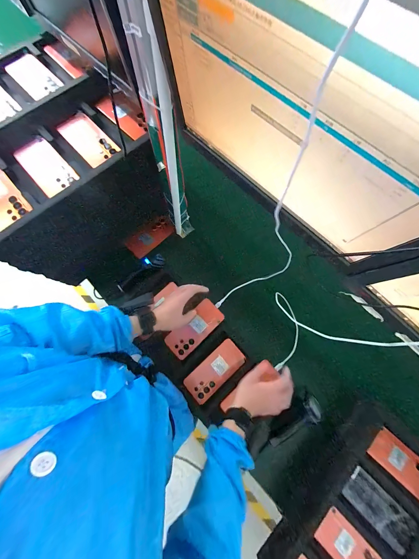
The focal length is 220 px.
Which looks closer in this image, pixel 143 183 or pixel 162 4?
pixel 162 4

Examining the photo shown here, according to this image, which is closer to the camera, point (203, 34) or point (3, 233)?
point (203, 34)

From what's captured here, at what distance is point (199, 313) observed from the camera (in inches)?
25.86

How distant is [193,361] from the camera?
2.152ft

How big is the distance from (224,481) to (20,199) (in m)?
0.674

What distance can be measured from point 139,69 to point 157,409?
22.45 inches

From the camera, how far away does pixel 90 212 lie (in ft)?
1.713

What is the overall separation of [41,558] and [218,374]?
495 mm

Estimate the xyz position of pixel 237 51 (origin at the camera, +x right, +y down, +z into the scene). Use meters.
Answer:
(0.026, -0.213, 0.187)

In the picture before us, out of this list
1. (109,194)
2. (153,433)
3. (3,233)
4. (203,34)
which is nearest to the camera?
(203,34)

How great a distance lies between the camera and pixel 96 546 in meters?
0.209

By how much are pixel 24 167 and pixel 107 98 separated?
0.883 ft

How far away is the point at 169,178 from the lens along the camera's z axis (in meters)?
0.548

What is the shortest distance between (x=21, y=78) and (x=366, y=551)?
1.470 metres

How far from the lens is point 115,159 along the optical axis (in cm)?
49.0

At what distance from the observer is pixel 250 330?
676 millimetres

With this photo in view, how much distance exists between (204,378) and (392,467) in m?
0.528

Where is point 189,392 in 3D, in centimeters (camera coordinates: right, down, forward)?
(-5.5, 29.7, 63.2)

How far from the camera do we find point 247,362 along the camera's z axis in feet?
2.158

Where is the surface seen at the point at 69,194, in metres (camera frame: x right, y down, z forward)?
(-0.309, -0.189, 0.471)

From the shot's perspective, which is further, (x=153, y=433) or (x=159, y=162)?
(x=159, y=162)

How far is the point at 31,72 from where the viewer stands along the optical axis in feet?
1.799

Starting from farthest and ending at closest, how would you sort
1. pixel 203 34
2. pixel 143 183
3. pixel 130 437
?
pixel 143 183 > pixel 130 437 > pixel 203 34
